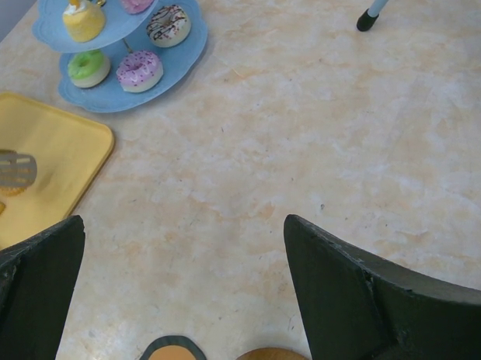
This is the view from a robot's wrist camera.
1. If the end effector travels 80 cm straight along where it's pointed, does it stop short of the purple donut?
A) No
B) Yes
A
2. can u tell if the purple donut is left or right of gripper
A) left
B) right
A
3. Sideways move to line up with the yellow pastry seen at (84, 18), please.
A) right by 13.5 cm
B) left by 13.5 cm
B
4. would 72 cm of forward travel leave the gripper short of the yellow pastry seen at (84, 18)
A) No
B) Yes
A
